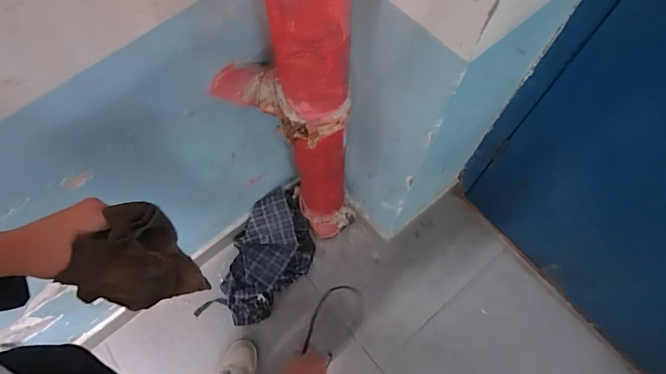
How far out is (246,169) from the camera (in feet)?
3.380

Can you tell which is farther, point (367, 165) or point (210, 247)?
point (210, 247)

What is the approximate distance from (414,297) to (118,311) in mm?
830

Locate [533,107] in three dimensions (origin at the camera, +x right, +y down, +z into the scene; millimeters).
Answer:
(418, -166, 869)

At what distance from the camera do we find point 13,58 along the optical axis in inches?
18.79

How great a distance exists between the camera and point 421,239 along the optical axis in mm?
1286

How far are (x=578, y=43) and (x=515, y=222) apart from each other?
621 millimetres

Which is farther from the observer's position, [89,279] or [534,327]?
[534,327]

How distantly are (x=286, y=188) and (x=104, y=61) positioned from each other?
743 millimetres

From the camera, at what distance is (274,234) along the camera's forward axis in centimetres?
119.8

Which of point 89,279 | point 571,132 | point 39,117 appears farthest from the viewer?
point 571,132

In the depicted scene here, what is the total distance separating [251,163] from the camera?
1.031 meters

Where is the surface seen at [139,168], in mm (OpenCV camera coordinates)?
(-358, -34, 762)

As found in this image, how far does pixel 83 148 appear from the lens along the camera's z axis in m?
0.638

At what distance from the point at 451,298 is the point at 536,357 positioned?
0.844ft

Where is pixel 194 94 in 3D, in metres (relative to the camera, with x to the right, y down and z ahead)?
(-0.240, -0.159, 0.711)

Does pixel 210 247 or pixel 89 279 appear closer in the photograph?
pixel 89 279

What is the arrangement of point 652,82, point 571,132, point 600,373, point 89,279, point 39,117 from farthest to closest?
point 600,373, point 571,132, point 652,82, point 39,117, point 89,279

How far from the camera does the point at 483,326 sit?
1.184 meters

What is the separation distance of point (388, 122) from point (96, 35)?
0.487 metres

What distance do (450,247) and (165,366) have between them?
34.93 inches

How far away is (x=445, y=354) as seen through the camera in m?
1.178

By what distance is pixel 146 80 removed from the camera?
0.628 m
